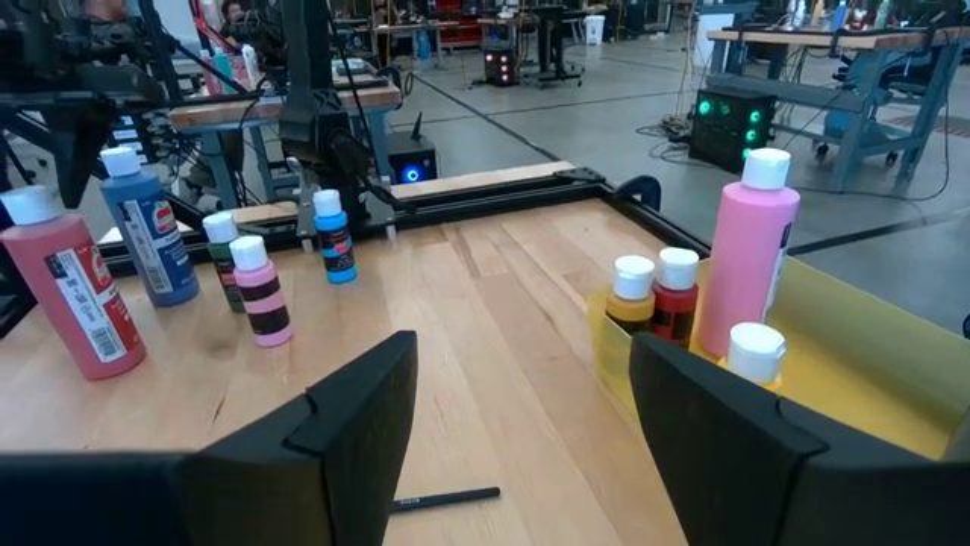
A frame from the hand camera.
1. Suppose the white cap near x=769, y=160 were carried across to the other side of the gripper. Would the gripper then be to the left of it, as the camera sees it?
no
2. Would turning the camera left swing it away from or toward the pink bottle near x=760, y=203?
away from
